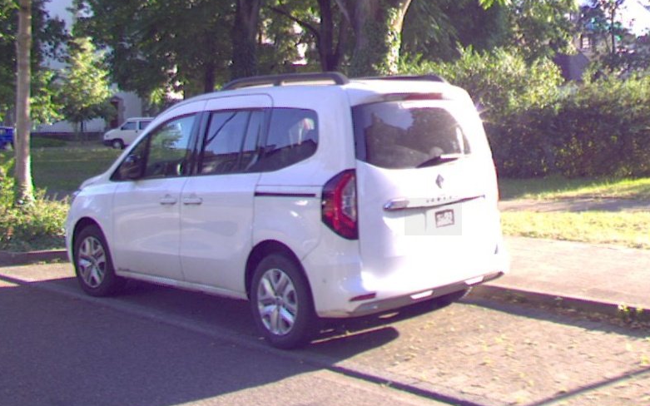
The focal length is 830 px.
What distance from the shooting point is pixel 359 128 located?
18.3ft

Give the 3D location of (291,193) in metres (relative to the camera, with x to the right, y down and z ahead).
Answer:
(-0.21, -0.06, 5.68)

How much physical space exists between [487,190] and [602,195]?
8064mm

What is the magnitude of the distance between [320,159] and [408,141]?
587mm

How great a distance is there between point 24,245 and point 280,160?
5520 mm

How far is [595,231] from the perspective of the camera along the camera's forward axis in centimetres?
942

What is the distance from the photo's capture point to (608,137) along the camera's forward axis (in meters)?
16.1

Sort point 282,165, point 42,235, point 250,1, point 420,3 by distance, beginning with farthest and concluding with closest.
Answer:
point 250,1 > point 420,3 > point 42,235 > point 282,165

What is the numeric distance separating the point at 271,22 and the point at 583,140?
28.7 m

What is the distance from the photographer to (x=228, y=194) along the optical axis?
6.18 meters

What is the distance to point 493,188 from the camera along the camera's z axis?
20.4ft

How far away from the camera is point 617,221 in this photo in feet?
33.2

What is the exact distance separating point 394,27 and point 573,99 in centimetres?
456

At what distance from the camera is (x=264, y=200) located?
5.90m

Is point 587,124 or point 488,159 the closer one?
point 488,159

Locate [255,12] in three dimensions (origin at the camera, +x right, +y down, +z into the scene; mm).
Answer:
(-2286, -6226, 28107)

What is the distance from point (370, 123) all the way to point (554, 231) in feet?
15.6

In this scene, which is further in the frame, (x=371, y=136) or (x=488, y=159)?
(x=488, y=159)

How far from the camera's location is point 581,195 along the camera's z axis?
13504 mm

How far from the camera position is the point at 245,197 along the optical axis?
604 centimetres

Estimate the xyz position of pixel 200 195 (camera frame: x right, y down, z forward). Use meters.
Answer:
(-0.90, -0.07, 6.43)

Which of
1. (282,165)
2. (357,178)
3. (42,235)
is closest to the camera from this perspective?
(357,178)

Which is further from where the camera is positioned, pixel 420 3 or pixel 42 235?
pixel 420 3
